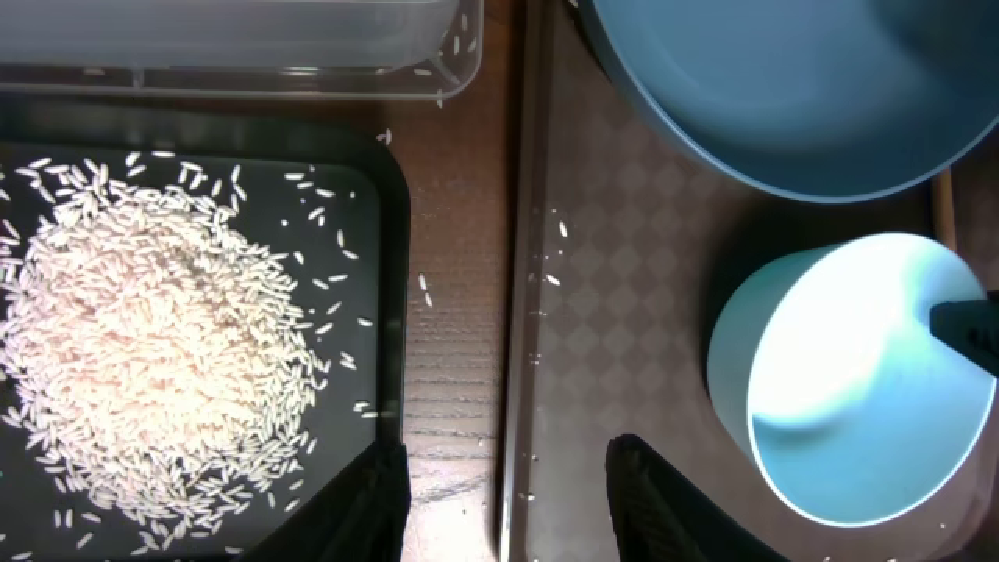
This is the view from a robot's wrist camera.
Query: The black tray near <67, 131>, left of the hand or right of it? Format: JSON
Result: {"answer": "left"}
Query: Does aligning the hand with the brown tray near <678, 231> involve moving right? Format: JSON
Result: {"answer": true}
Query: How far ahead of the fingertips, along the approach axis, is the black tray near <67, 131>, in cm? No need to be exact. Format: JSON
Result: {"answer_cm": 11}
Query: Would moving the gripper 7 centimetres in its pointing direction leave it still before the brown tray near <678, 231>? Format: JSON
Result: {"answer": true}
